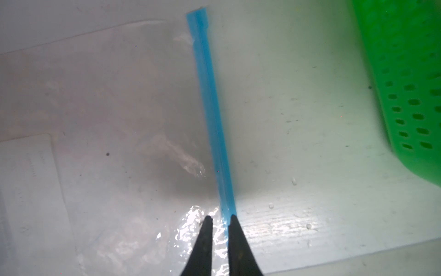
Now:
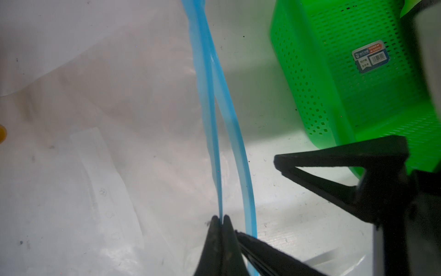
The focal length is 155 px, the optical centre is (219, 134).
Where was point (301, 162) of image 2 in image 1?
moved
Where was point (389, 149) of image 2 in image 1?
moved
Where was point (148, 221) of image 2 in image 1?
[101, 260]
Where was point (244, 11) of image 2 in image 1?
out of view
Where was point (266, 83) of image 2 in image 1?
[310, 27]
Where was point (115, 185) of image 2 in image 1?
[49, 204]
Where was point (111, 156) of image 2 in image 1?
[39, 160]
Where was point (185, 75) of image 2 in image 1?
[149, 17]
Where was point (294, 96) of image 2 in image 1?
[376, 54]
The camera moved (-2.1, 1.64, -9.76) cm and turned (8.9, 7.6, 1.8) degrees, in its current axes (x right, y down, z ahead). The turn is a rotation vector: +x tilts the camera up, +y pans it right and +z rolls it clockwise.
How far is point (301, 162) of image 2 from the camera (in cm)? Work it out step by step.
In image 1: it moved, so can't triangulate
Depth by eye ≈ 12.2 cm
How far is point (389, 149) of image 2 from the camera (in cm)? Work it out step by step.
In image 1: it moved, so can't triangulate
Depth by eye ≈ 9.1 cm
